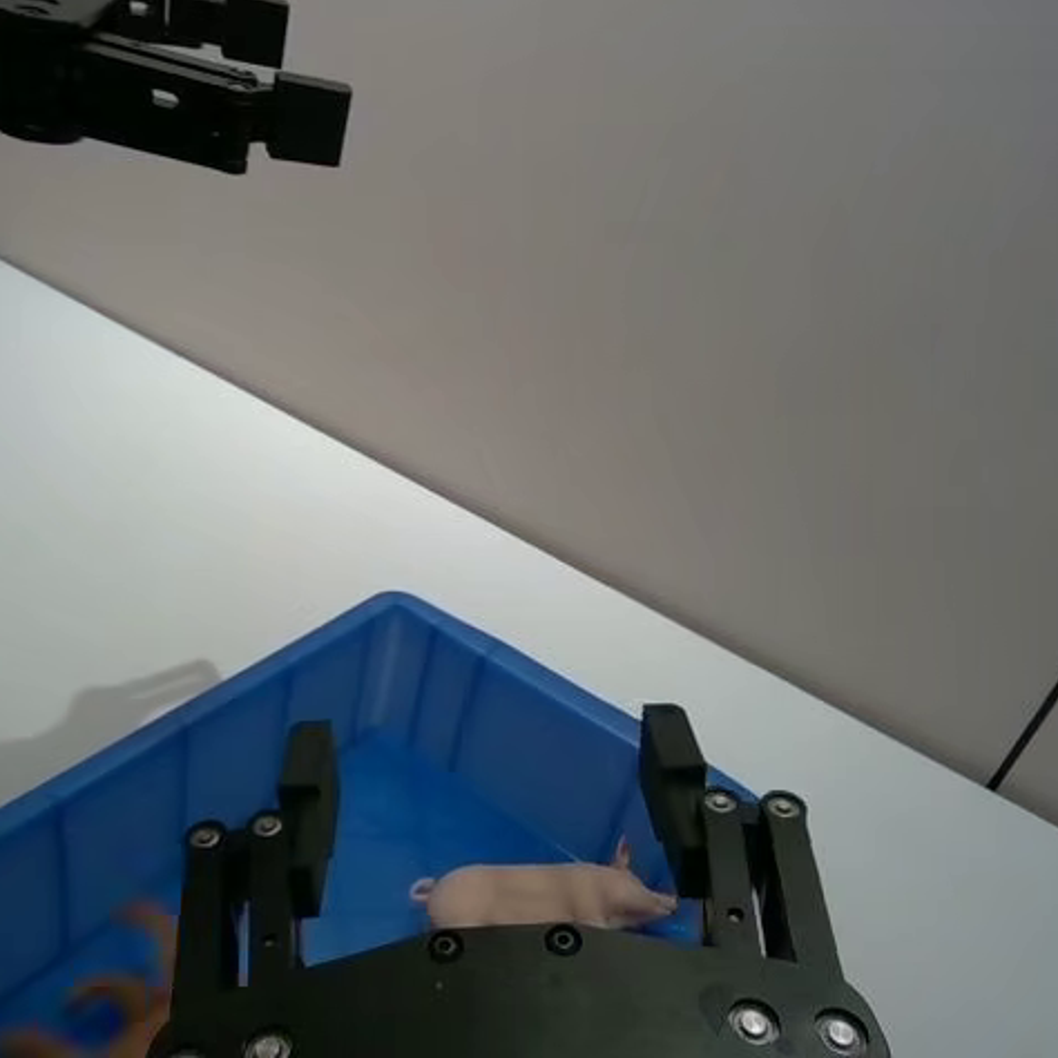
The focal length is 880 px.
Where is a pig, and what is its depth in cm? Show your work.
Pixel: (597, 896)
Opposite edges: (414, 885), (643, 885)
Apparent span = 643 - 414 = 229 px
Physical span ≈ 8.4 cm
Distance = focal length * physical span / apparent span = 880 * 8.4 / 229 = 32.3 cm
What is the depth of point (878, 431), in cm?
43.8
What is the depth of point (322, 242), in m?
0.60
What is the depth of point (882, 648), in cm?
46.8
